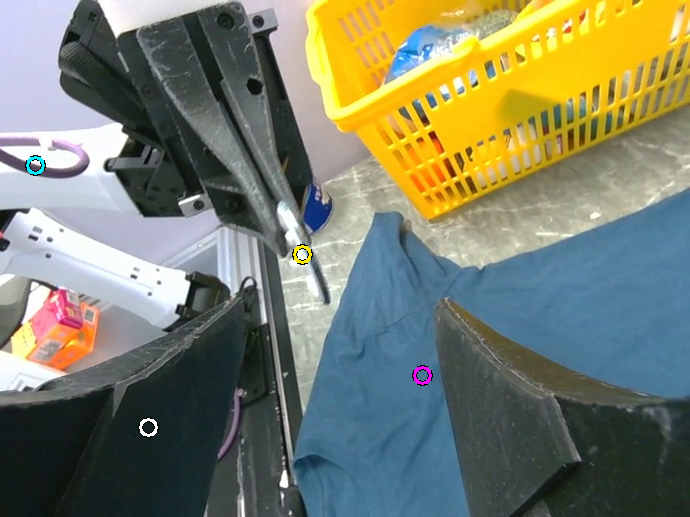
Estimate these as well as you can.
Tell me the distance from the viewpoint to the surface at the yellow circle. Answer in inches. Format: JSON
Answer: {"result_in": 6.7}
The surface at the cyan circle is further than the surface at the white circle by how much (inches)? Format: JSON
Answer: {"result_in": 10.0}
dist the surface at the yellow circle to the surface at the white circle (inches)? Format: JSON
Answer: {"result_in": 3.9}
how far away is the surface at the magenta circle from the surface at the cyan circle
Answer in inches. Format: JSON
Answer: {"result_in": 16.7}
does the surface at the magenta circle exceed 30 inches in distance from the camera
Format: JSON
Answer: {"result": false}
